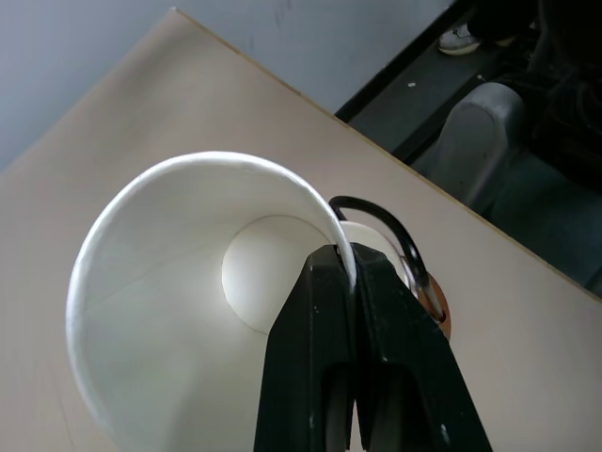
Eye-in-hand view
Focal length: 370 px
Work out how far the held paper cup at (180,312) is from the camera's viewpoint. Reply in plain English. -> Roughly 4.8 in from the viewpoint.
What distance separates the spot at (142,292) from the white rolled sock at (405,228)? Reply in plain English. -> I don't see a white rolled sock.
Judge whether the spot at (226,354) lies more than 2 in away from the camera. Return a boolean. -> True
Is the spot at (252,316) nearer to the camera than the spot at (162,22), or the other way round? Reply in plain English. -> It looks like the spot at (252,316) is nearer.
